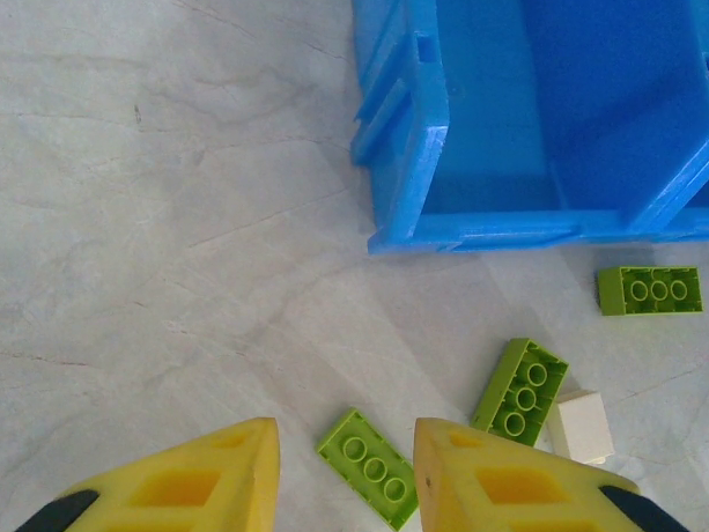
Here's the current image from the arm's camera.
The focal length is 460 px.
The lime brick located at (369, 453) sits 0.247 m from the camera.
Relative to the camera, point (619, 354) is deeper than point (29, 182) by 0.075 m.
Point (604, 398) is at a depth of 0.301 m.
